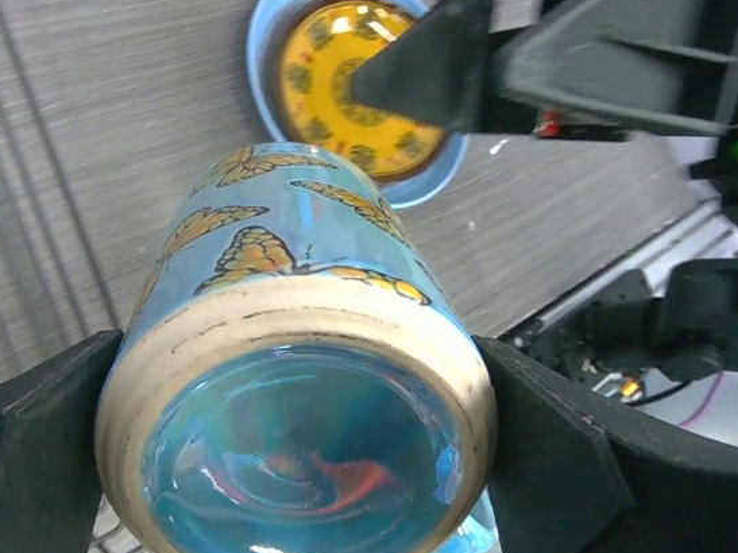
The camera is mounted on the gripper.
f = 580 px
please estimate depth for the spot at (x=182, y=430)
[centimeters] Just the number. 10.6
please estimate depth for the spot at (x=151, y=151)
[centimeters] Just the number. 36.9
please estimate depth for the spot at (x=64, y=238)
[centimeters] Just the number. 33.0
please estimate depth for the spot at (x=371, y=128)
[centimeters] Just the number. 45.2
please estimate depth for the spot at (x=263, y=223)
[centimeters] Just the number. 13.1
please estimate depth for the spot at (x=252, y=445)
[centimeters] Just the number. 11.1
